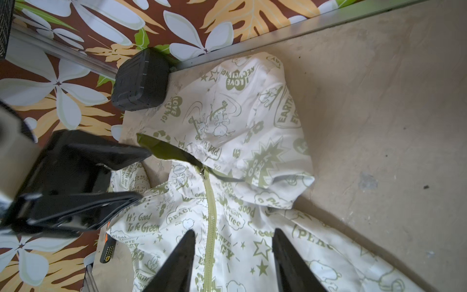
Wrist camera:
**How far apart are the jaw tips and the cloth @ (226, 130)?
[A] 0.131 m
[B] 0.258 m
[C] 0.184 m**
C

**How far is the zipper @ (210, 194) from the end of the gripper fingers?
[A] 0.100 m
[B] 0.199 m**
B

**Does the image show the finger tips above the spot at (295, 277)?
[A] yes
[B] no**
A

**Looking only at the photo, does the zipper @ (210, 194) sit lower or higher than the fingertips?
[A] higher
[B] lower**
A

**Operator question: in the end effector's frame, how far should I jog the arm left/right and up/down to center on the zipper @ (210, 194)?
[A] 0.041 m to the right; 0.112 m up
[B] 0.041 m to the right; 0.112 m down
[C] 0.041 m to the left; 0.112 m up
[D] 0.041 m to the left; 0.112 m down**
D

